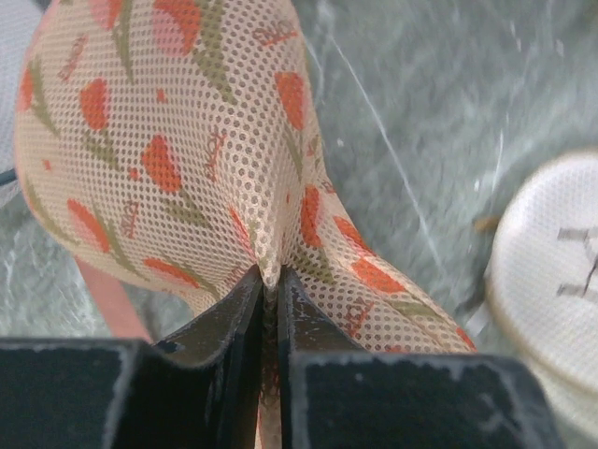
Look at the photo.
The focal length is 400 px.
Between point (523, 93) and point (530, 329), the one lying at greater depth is point (523, 93).
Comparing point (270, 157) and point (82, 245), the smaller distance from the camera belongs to point (270, 157).
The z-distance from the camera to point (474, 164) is 12.2in.
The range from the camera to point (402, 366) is 1.3in.
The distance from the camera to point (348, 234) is 6.7in.
